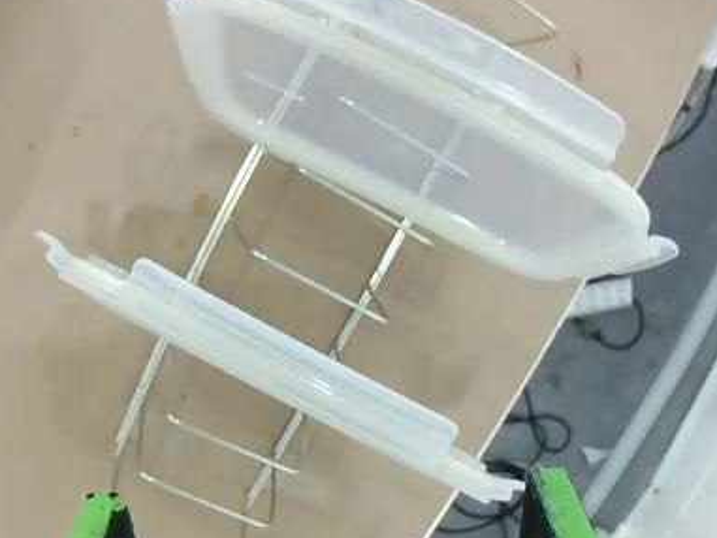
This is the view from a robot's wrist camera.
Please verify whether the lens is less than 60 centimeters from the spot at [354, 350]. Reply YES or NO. YES
